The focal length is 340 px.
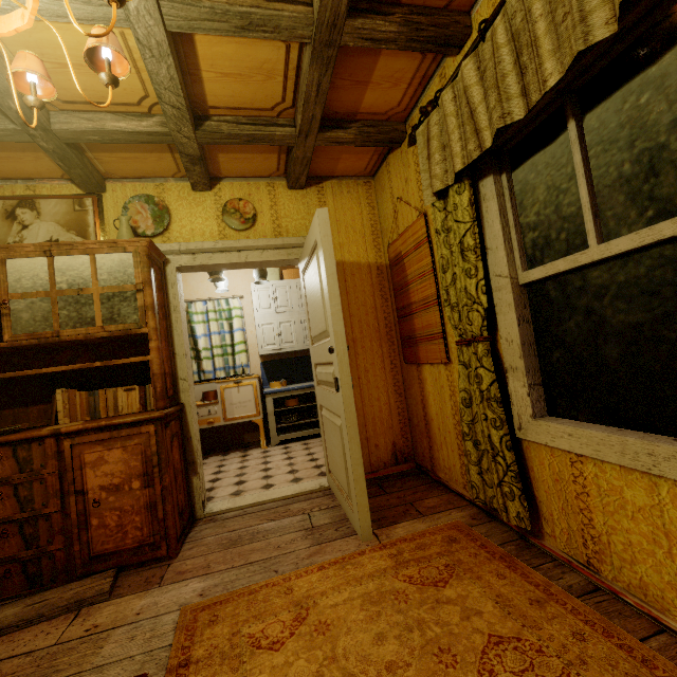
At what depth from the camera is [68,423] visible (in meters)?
2.35

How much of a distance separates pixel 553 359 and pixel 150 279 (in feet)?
8.62

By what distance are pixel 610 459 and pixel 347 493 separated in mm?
1518

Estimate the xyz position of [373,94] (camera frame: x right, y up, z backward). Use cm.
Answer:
(25, 169, -234)

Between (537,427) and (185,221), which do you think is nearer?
(537,427)

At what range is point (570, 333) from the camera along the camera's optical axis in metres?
1.59

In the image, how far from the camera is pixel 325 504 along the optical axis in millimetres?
2740

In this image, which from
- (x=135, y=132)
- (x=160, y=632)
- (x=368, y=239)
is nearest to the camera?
(x=160, y=632)

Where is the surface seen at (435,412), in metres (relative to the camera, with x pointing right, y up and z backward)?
(0.79, -0.60, -2.76)

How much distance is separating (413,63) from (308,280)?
1.60m

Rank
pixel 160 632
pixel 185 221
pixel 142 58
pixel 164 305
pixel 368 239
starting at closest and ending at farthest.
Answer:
pixel 160 632 → pixel 142 58 → pixel 164 305 → pixel 185 221 → pixel 368 239

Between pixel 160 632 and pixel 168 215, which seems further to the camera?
pixel 168 215

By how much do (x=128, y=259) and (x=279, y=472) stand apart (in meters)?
2.55

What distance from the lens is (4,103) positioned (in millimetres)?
1872

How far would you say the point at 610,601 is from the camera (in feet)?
4.64

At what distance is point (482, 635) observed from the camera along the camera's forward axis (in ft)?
4.32

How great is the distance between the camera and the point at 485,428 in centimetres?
194

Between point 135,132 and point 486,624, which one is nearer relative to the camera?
point 486,624

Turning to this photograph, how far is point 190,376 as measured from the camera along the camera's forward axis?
2.99 m

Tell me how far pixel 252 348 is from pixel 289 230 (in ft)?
9.26

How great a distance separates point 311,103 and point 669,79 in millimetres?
1776

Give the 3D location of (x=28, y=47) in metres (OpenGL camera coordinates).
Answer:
(-1.57, 1.47, -1.71)

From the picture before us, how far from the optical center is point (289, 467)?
12.6 feet
